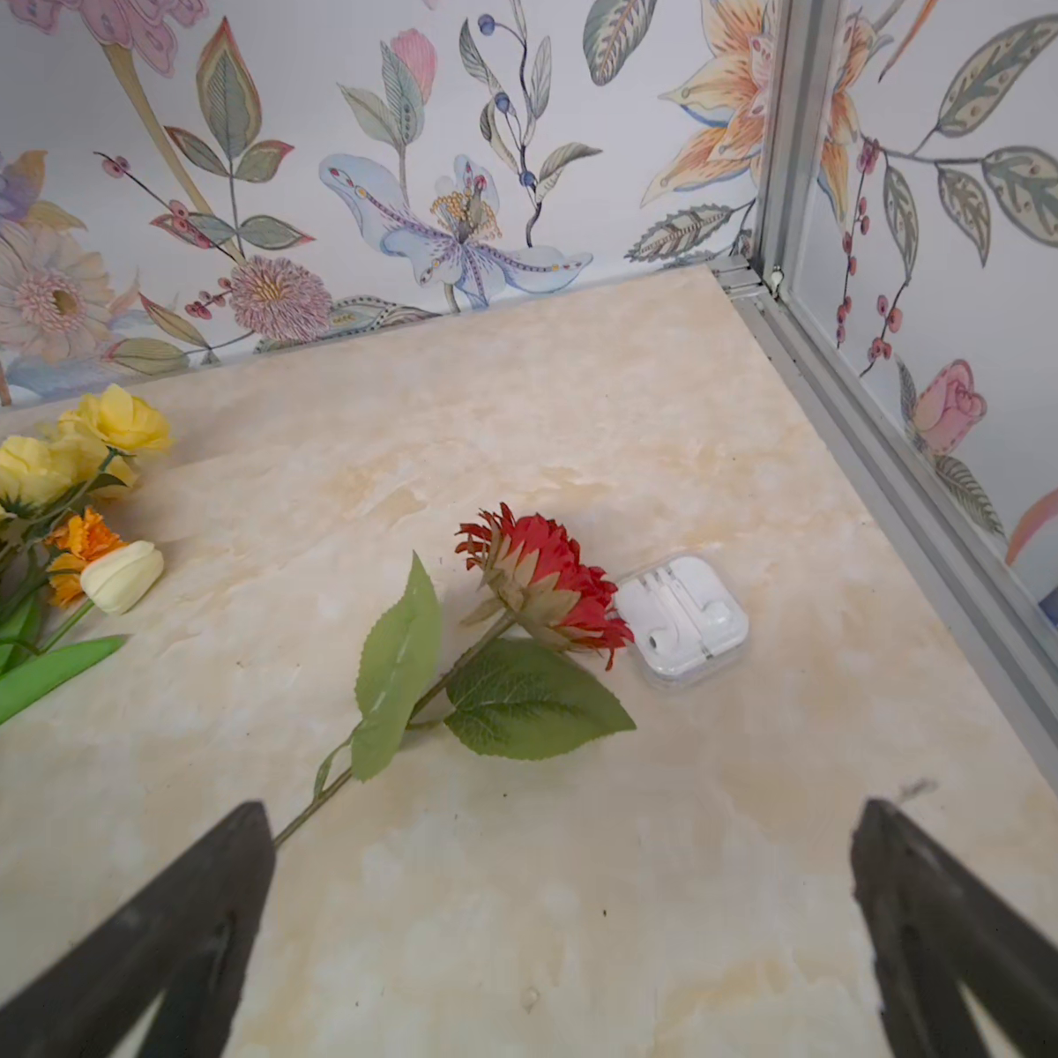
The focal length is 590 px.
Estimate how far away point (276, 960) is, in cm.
24.8
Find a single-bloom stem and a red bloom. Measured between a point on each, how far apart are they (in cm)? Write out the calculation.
Single-bloom stem: at (502, 626), depth ≈ 29.6 cm
Red bloom: at (555, 592), depth ≈ 27.4 cm
Offset across the image ≈ 3.3 cm
Depth offset = 29.6 - 27.4 = 2.2 cm
Distance = √(offset across the image² + depth offset²) = √(3.3² + 2.2²) = 4.0 cm
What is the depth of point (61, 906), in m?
0.27
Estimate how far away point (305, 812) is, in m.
0.28
